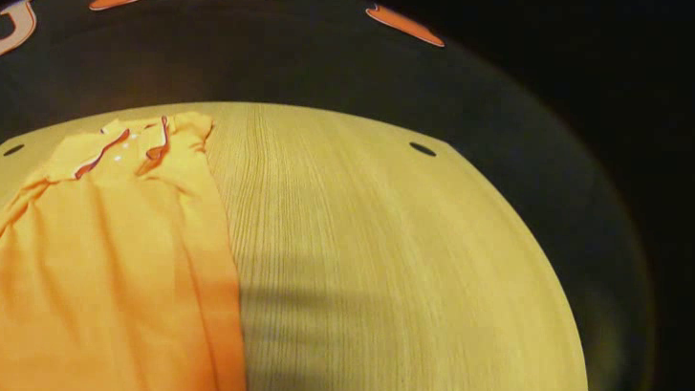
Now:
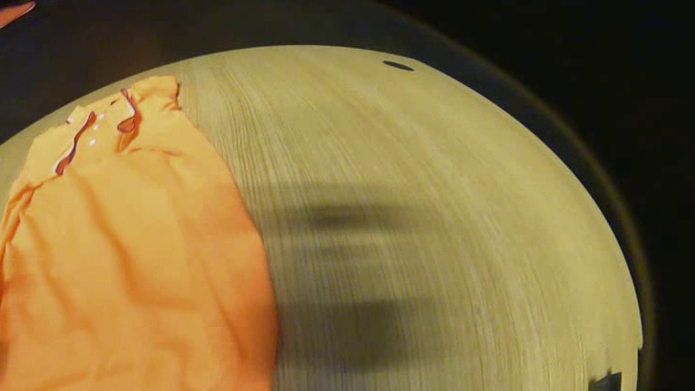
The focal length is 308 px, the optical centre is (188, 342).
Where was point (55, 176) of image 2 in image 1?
[73, 178]
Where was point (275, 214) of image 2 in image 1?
[252, 270]
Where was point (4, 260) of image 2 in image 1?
[0, 239]
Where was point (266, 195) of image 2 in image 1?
[250, 250]
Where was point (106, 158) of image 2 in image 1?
[125, 177]
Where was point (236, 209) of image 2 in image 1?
[222, 257]
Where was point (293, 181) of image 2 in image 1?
[278, 245]
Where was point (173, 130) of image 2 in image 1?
[191, 170]
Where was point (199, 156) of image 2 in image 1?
[206, 201]
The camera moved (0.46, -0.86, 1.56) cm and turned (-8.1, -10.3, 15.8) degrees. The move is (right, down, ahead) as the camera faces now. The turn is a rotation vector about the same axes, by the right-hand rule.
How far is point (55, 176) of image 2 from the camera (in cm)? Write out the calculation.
Match in image 1: (73, 178)
Lens distortion: too large to triangulate
Estimated depth ≈ 26.6 cm
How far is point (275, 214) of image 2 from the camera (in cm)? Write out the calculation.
Match in image 1: (252, 270)
Lens distortion: too large to triangulate
Estimated depth ≈ 16.7 cm
